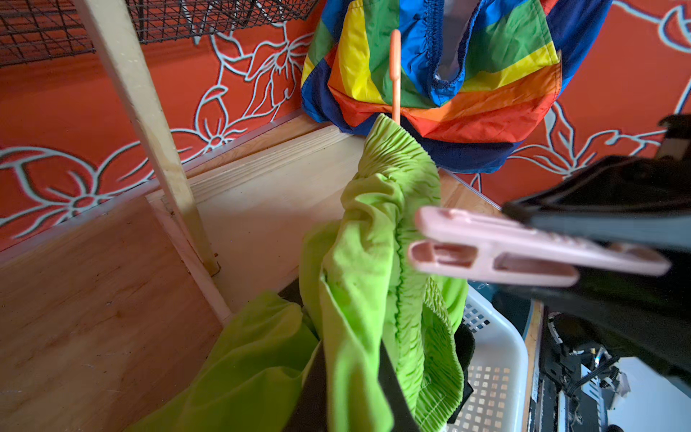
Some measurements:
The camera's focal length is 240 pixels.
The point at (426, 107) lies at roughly 0.47 m from the camera.
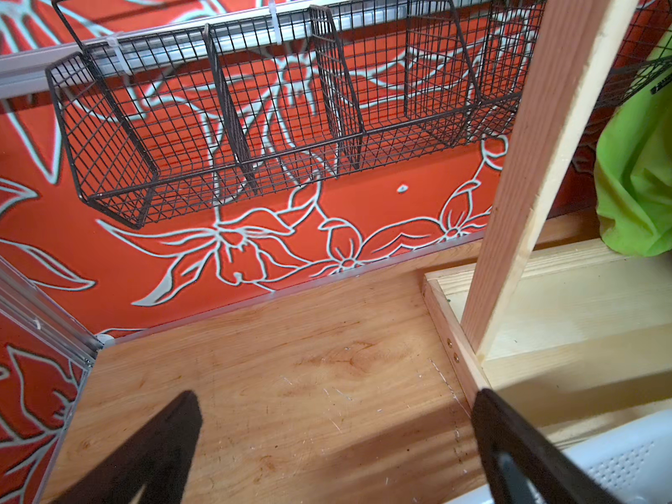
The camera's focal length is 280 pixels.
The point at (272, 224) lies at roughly 0.47 m from the camera.
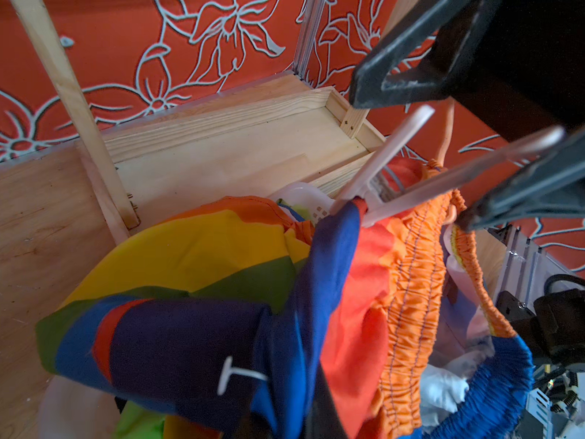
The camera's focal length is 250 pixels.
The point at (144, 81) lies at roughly 0.46 m from the camera.
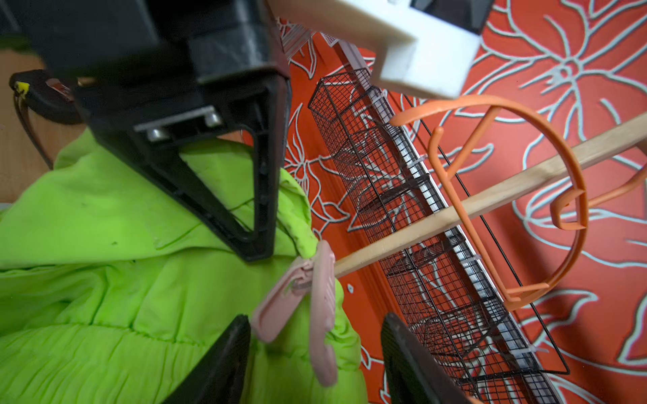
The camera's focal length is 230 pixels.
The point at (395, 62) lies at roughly 0.08 m from the camera.
